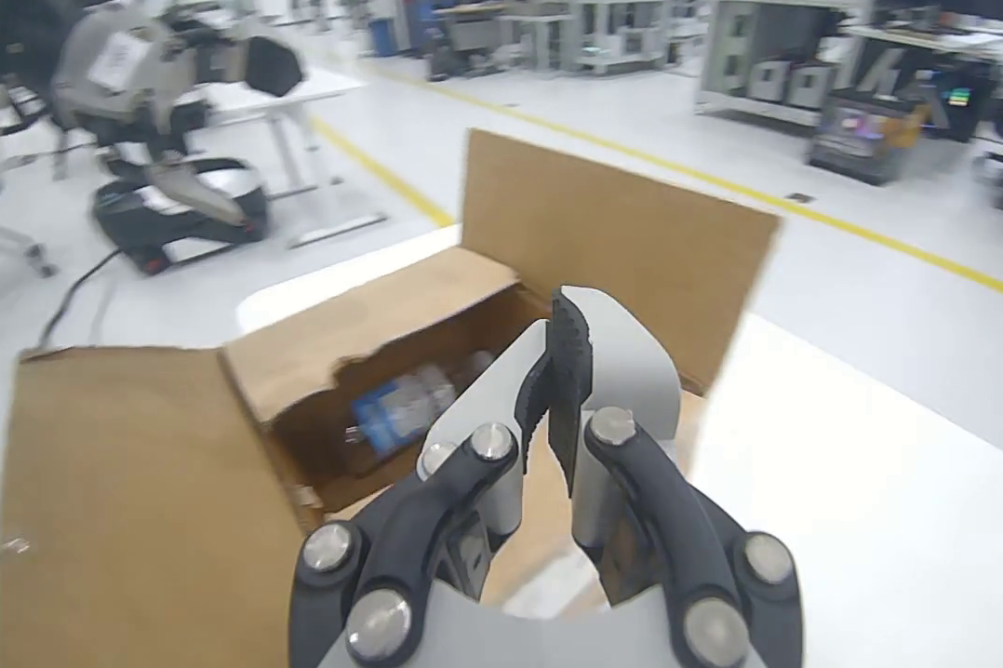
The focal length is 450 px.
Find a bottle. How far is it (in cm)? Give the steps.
Position in the image: (396, 399)
Opposite edges: (344, 447), (487, 352)
Size in pixels = sqrt((487 - 344)**2 + (447 - 352)**2) = 172 px
Physical size ~ 17.1 cm
Distance = focal length * physical size / size in pixels = 450 * 17.1 / 172 = 44.7 cm
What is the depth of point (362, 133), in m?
3.46
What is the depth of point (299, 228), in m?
2.23
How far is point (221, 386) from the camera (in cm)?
31.7
